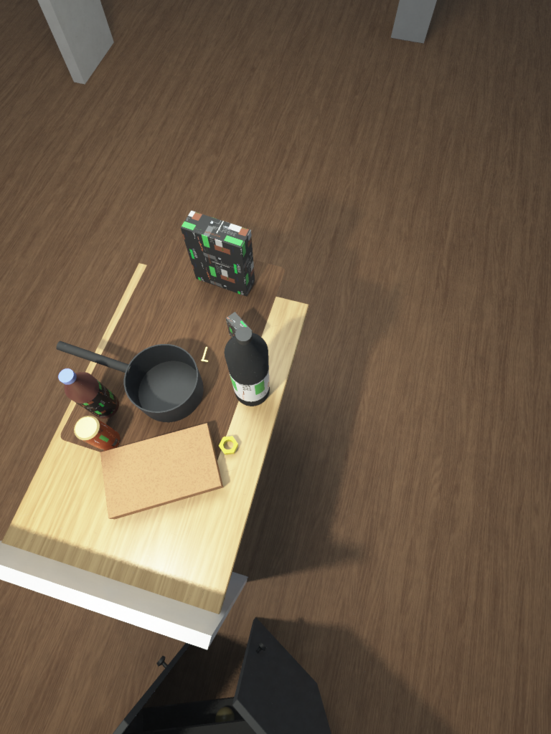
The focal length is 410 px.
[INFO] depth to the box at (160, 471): 916mm
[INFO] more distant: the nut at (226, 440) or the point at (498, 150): the point at (498, 150)
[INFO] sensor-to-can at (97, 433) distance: 858mm
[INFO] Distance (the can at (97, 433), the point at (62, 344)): 239mm
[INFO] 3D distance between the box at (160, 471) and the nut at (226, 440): 162mm
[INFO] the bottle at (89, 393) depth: 870mm
